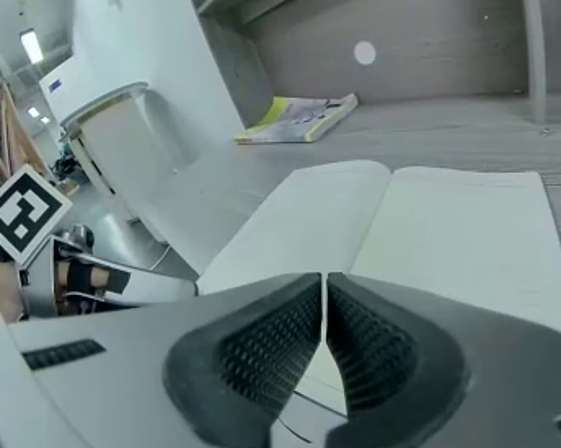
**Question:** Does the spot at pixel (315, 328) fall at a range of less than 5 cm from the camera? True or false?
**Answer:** false

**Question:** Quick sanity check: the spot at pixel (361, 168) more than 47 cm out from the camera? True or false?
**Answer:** false

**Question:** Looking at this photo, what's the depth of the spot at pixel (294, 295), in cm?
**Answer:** roughly 9.7 cm

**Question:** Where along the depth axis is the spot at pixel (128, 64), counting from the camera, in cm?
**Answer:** roughly 133.2 cm

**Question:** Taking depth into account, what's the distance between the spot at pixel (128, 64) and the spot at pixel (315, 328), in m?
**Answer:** roughly 1.933 m

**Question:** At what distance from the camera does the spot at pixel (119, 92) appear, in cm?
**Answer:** roughly 89.8 cm

